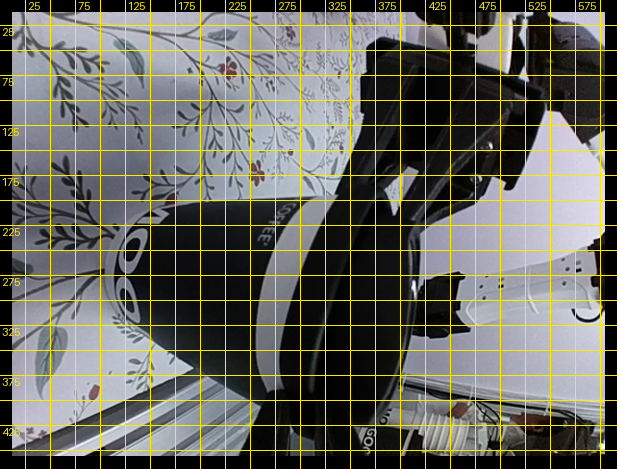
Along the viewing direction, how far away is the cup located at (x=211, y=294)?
98 mm.
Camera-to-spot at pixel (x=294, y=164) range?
280 mm.
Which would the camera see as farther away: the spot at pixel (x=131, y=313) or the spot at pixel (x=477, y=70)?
The spot at pixel (x=477, y=70).
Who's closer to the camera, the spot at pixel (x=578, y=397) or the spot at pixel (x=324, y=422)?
The spot at pixel (x=324, y=422).
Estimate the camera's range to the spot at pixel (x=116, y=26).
122 mm.
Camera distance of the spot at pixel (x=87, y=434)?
128 mm.
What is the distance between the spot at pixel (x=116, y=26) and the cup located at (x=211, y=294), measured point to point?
128 mm.
